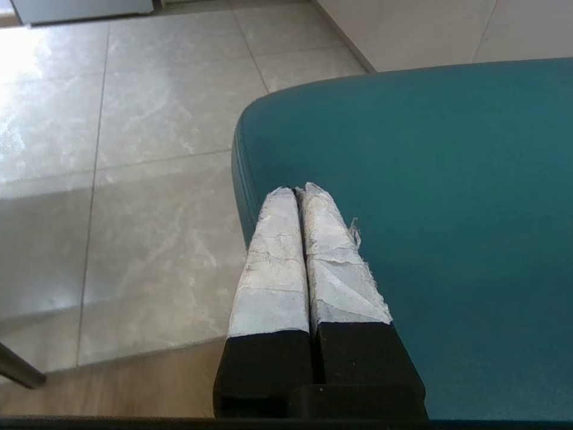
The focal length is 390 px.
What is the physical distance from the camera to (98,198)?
104.7 cm

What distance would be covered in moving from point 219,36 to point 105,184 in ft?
3.21

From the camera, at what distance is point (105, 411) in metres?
0.69

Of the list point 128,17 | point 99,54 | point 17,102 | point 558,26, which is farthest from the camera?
point 128,17

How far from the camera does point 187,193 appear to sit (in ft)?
3.54

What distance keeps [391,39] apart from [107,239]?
100.6 cm

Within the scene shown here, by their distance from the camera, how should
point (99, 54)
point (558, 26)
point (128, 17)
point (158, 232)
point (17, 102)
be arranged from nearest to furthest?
point (558, 26)
point (158, 232)
point (17, 102)
point (99, 54)
point (128, 17)

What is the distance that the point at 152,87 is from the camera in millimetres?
1433

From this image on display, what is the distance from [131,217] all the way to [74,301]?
26.1cm

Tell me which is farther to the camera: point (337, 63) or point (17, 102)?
point (337, 63)

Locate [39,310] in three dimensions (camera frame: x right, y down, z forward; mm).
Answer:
(-546, 212, 818)

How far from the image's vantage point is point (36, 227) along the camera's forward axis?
38.17 inches

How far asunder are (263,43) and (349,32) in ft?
1.31

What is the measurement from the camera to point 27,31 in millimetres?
1712

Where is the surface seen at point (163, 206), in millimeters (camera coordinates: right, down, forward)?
(-337, -24, 1042)

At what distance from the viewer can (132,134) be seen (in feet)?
4.08

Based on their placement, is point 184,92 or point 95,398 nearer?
point 95,398

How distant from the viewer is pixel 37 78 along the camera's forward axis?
4.750 feet

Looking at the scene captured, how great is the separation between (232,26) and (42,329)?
1.52m

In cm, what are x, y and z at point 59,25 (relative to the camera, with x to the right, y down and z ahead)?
(-106.9, -89.2, 175.8)

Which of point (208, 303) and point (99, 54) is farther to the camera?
point (99, 54)

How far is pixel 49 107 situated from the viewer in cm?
132.6

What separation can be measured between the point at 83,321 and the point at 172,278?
20.9 centimetres
